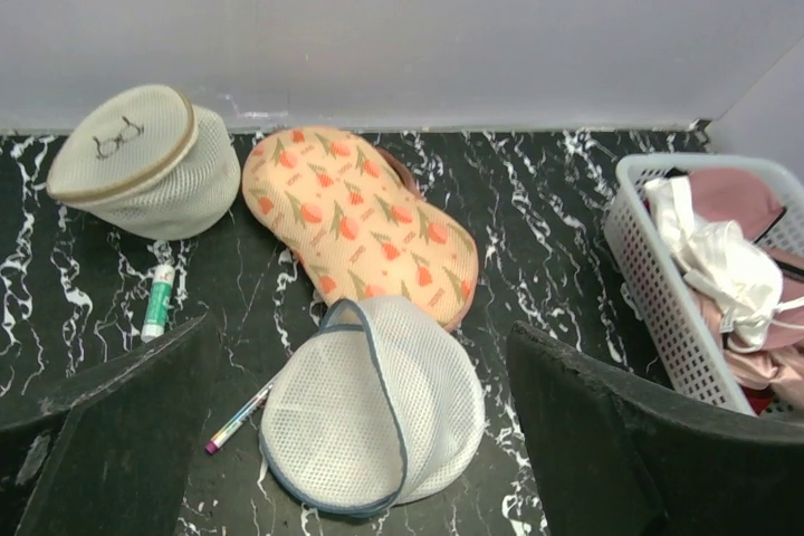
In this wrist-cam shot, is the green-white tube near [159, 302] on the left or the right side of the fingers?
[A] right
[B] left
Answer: B
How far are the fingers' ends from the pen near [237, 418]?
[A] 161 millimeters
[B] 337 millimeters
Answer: B
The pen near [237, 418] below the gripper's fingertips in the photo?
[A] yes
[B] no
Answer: A
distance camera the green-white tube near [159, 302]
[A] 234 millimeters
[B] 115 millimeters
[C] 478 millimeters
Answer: C
